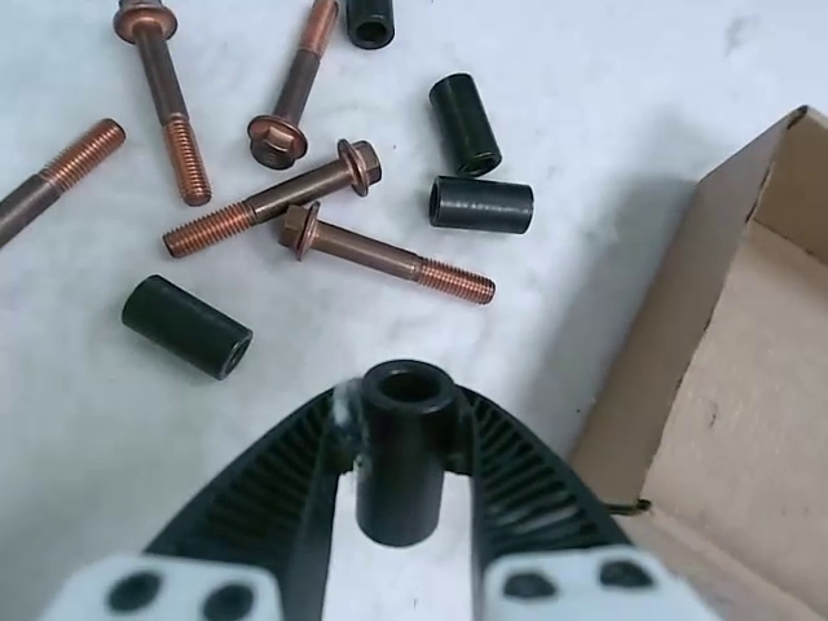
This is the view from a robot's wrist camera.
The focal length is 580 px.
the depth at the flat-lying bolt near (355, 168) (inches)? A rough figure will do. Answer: 8 inches
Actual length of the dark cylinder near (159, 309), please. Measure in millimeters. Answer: 37 millimeters
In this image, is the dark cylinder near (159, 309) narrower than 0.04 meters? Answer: yes
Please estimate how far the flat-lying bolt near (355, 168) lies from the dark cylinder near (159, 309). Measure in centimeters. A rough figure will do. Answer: 8 centimeters
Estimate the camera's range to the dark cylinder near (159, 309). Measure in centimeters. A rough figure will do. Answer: 18 centimeters
